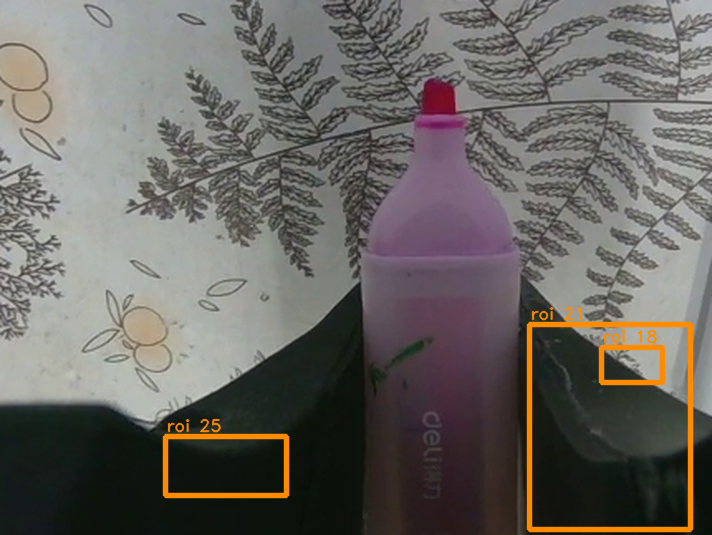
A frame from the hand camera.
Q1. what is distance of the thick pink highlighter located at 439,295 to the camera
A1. 4 inches

